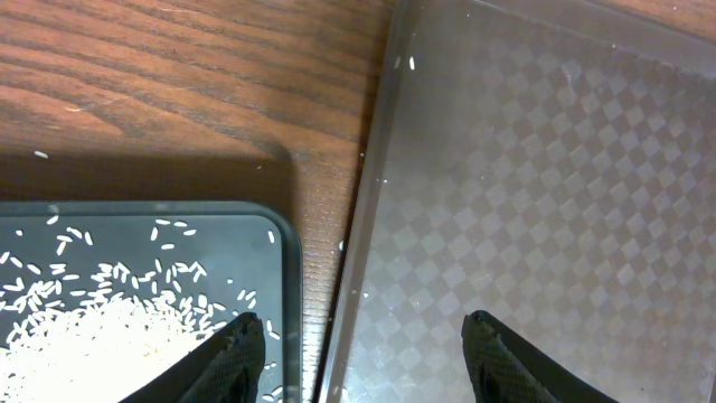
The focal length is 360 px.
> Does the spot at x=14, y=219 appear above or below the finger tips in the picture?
above
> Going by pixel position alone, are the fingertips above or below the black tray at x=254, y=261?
below
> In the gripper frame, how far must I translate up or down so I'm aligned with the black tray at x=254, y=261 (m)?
0.045 metres down
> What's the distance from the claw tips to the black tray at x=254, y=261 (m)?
0.119 metres
